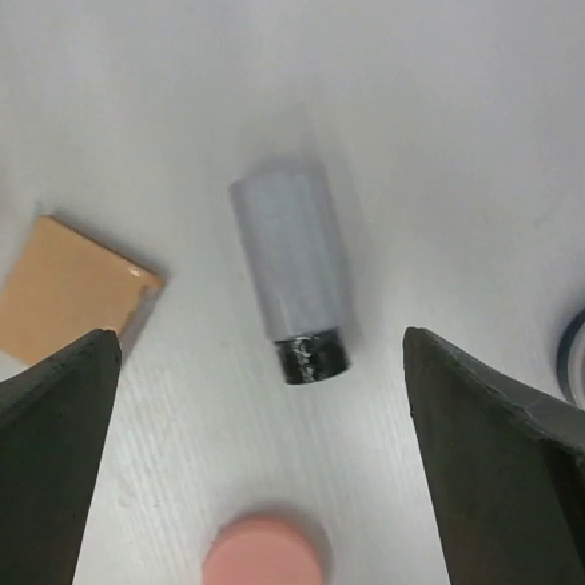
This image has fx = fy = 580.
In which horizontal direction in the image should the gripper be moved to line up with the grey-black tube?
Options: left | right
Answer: right
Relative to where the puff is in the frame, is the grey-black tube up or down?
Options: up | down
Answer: up
